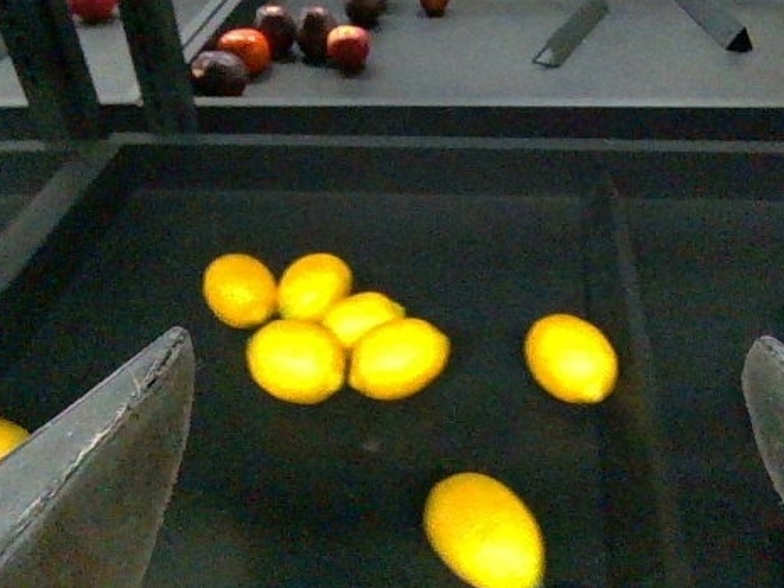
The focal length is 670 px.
Which direction and how far sideways to align the fingertips with the lemon at (483, 531)? Measure in metres. A rough figure will do. 0.03 m to the right
how far ahead along the gripper direction is the lemon at (483, 531)
Measure in metres. A rough figure will do. ~0.18 m
